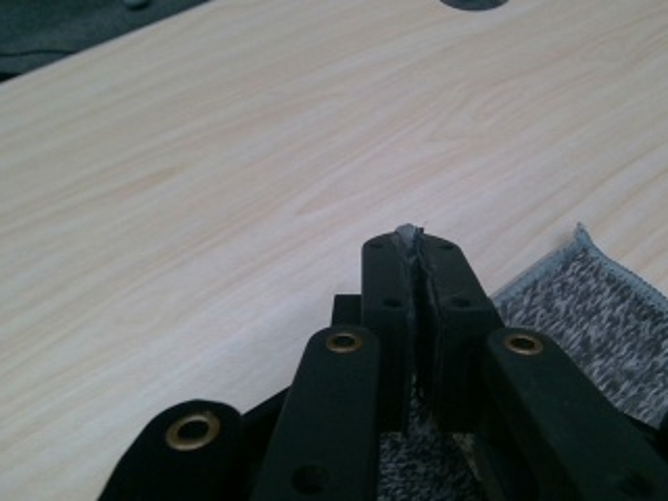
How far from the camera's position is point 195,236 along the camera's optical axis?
205 millimetres

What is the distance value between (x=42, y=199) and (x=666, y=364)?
274mm

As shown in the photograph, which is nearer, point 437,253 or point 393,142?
point 437,253

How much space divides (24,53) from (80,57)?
4.437 ft

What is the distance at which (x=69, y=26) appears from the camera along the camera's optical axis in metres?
1.375

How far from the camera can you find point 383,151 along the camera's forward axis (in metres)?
0.217

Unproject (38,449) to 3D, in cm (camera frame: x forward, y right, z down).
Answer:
(16.9, -10.4, 7.1)

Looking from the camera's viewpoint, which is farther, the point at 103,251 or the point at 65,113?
the point at 65,113

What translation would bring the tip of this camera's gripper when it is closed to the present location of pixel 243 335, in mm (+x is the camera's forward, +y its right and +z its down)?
(68, -54, 25)

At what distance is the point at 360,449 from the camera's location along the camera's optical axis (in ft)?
0.170

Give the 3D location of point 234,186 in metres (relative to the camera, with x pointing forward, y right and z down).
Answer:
(0.216, -0.046, -0.030)

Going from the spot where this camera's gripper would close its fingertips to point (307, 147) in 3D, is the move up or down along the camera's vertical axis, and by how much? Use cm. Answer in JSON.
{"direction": "up", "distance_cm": 5.8}

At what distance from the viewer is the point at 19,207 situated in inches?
8.83

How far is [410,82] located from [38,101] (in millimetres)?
204

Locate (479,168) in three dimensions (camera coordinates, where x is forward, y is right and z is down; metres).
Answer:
(0.206, 0.068, -0.038)

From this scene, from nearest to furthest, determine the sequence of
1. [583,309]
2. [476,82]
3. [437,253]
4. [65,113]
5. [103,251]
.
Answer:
[437,253] < [583,309] < [103,251] < [476,82] < [65,113]

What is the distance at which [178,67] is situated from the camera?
10.32 inches

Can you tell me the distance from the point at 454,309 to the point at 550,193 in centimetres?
14.5

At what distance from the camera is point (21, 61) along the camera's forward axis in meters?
1.317

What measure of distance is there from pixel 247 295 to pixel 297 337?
2.8 cm

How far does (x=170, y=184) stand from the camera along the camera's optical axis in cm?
22.1

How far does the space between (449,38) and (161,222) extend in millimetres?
183

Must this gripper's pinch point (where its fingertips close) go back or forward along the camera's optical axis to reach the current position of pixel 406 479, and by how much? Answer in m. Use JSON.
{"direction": "forward", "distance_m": 0.022}

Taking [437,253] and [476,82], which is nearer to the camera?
[437,253]

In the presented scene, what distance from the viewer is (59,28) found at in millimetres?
1377

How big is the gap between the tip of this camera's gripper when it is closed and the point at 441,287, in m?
0.028

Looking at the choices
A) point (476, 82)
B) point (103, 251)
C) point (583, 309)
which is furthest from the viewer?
point (476, 82)
